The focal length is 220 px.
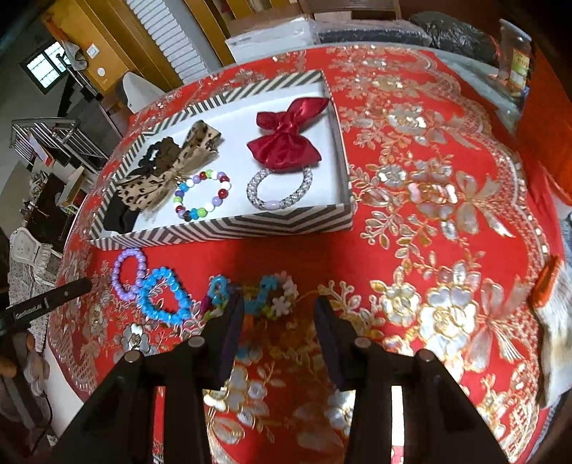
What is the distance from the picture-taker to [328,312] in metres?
0.10

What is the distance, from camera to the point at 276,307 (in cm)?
13.8

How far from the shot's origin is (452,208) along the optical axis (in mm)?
135

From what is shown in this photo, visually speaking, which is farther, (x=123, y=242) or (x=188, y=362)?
(x=123, y=242)

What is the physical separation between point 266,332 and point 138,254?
173 mm

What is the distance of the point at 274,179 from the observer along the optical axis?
0.646ft

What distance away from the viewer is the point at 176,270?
0.639 feet

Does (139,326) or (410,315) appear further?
(139,326)

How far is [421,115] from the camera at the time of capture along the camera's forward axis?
18.2 centimetres

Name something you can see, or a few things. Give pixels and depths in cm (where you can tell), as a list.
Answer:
- silver bangle [279,189]
- red bow [286,136]: 18.8 cm
- blue bead bracelet [162,296]
- mixed-color bead bracelet [201,194]
- multicolored flower-bead bracelet [264,291]
- leopard-print bow [168,171]: 23.5 cm

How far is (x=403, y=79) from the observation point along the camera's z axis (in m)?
0.22

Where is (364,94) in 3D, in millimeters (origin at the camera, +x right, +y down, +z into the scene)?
(118, -201, 225)

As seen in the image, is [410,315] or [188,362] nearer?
[188,362]

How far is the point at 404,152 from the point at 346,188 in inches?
3.61

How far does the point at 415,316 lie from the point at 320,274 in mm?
74

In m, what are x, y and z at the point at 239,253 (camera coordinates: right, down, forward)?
(-0.030, 0.008, 0.179)

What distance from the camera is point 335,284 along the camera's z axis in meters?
0.14

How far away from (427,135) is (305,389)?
0.850 ft
